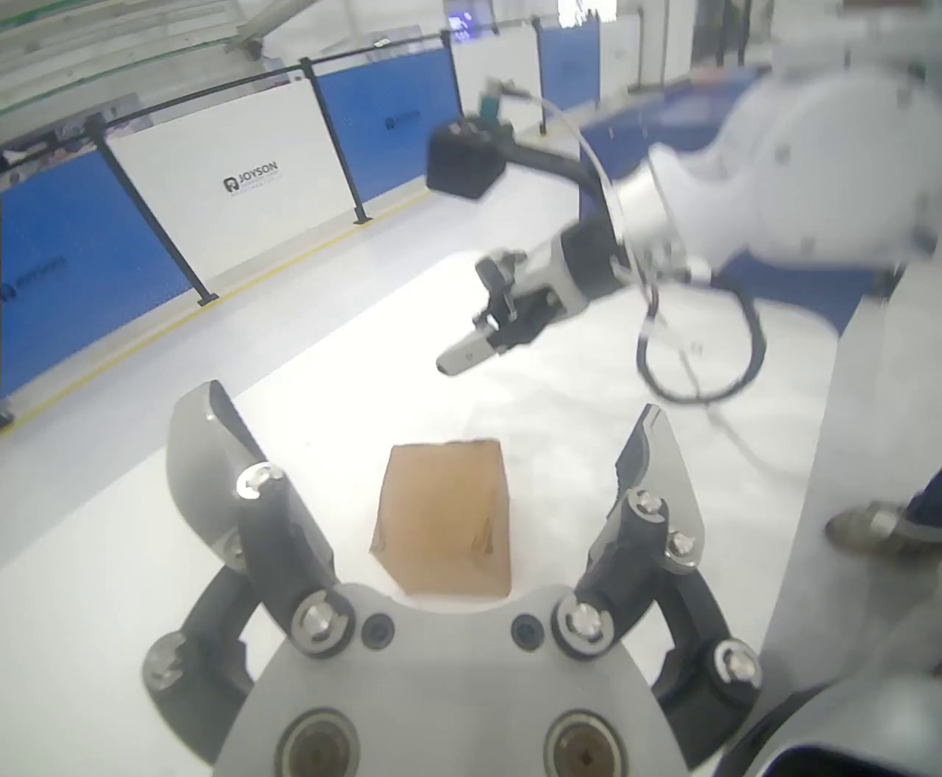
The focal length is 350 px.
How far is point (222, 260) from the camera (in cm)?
252.3
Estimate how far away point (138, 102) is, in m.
3.227
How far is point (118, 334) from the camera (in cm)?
229.0
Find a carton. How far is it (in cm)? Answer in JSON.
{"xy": [441, 514], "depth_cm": 21.4}
